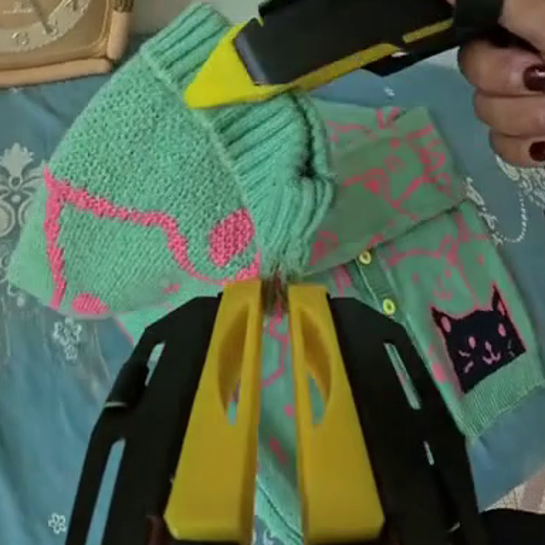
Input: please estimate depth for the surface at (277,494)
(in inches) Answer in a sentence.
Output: In this image, the depth of the surface at (277,494) is roughly 18.0in.
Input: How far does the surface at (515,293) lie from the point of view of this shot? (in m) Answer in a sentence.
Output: The surface at (515,293) appears at a camera distance of 0.731m.
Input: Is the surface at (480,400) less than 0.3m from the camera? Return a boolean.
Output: False
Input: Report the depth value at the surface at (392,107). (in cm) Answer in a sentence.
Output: The surface at (392,107) lies at roughly 84.0cm from the camera.
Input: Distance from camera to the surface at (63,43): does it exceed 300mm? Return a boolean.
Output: True
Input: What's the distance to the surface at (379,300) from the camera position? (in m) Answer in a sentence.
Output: Measured from the camera, the surface at (379,300) is 0.615m away.
